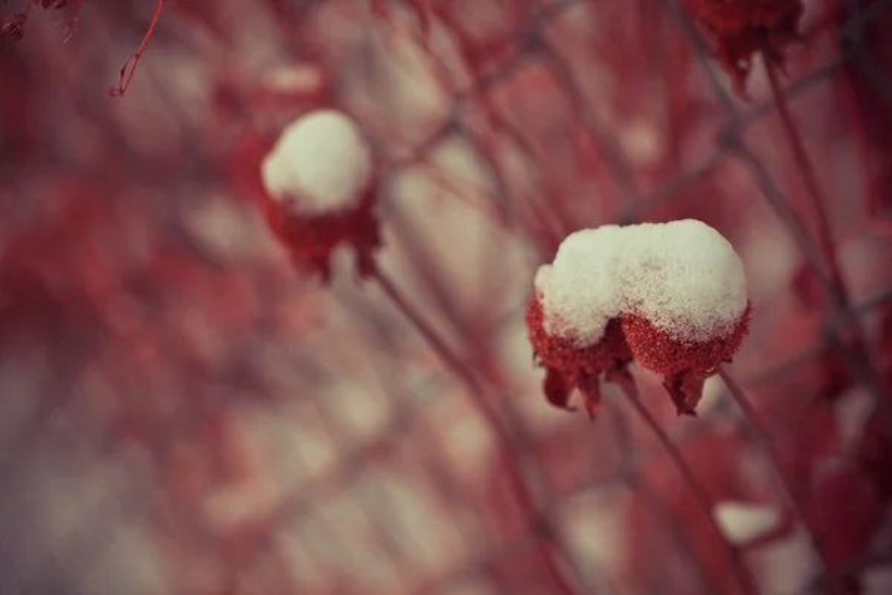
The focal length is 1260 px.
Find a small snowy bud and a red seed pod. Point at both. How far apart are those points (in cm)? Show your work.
Small snowy bud: pixel (318, 164), depth: about 26.0 cm
Red seed pod: pixel (315, 191), depth: about 25.9 cm
Difference in the image plane: about 0.6 cm
Depth difference = 26.0 - 25.9 = 0.1 cm
Total distance = sqrt(difference in the image plane^2 + depth difference^2) = sqrt(0.6^2 + 0.1^2) = 0.6 cm
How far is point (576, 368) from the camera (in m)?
0.212
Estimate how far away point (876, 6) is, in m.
0.266
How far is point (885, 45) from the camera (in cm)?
27.3
